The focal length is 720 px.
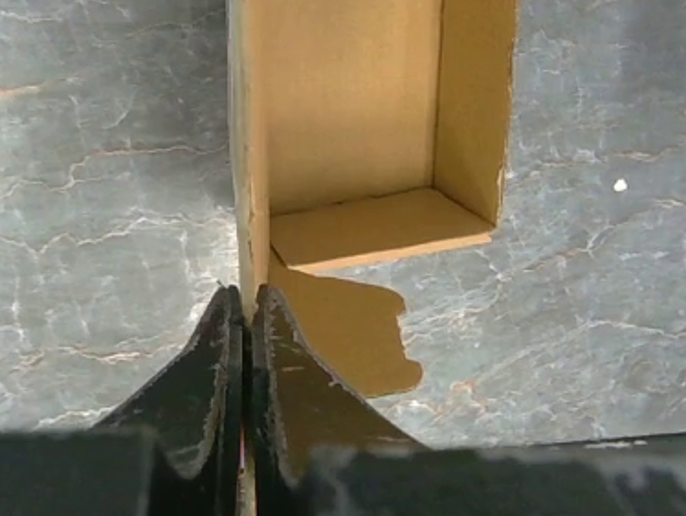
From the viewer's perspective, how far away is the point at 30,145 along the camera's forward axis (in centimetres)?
27.5

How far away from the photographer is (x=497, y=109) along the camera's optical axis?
287mm

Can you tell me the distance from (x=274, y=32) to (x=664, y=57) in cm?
20.6

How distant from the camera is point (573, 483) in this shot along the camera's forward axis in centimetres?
3.5

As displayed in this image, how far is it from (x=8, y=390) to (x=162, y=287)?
81mm

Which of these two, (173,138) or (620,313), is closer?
(173,138)

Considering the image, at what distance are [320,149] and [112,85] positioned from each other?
0.090 m

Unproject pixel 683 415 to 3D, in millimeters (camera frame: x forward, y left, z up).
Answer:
(457, -200, -93)

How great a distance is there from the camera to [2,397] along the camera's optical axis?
0.304 metres

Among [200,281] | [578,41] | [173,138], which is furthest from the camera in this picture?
[578,41]

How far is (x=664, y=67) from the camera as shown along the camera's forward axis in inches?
14.60

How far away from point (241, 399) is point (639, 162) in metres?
0.338

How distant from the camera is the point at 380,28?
0.967 ft

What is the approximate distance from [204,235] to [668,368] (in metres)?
0.286

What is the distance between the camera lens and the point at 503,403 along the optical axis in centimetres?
40.5

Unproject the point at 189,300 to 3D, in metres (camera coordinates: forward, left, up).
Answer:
(0.321, 0.069, -0.019)

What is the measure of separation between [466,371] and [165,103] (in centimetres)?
20.9

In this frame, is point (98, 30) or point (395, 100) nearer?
point (98, 30)

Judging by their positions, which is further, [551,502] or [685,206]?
[685,206]

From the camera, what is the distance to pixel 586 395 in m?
0.424

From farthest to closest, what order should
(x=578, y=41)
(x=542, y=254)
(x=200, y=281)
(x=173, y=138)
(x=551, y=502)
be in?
(x=542, y=254), (x=578, y=41), (x=200, y=281), (x=173, y=138), (x=551, y=502)

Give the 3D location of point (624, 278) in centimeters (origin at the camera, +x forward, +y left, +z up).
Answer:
(40.6, -15.0, -1.0)

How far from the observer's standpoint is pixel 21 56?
0.263 meters
